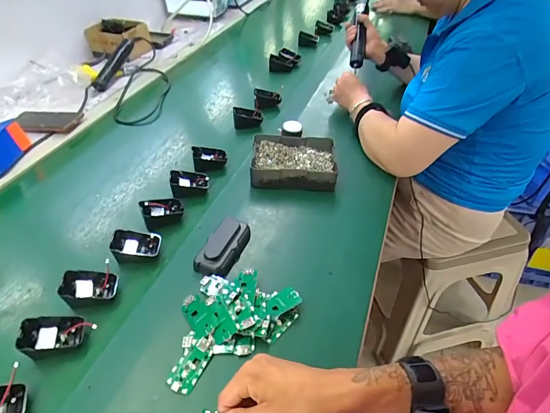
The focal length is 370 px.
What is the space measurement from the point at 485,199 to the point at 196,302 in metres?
0.643

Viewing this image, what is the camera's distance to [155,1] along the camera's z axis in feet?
4.861

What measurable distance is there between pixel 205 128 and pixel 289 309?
111.9cm

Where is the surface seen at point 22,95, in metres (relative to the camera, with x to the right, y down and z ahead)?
(-0.639, -0.282, 0.935)

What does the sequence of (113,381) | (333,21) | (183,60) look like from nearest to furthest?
1. (113,381)
2. (183,60)
3. (333,21)

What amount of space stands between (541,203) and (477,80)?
0.732 metres

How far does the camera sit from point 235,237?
56.6 centimetres

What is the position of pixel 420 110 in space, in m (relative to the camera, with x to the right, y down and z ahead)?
(0.263, -0.173, 0.669)

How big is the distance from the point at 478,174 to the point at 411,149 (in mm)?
178

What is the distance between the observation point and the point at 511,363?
1.201 ft

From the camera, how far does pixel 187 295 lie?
1.711 feet

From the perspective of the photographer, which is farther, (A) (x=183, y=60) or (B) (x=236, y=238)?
(A) (x=183, y=60)

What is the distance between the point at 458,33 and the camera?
0.653 m

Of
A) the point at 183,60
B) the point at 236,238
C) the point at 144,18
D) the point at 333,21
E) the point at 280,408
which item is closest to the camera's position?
the point at 280,408

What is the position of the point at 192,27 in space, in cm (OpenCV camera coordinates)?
(-33.5, -72.8, 150.5)

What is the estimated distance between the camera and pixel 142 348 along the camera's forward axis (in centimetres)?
46.0

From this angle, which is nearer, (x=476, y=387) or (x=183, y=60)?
(x=476, y=387)

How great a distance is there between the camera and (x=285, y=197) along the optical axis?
67.8 centimetres

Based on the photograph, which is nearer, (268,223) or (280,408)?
(280,408)

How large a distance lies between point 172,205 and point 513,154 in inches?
26.09

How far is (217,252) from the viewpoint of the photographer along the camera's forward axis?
53.8cm

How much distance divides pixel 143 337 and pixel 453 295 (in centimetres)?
121.7

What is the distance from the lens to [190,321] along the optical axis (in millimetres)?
481
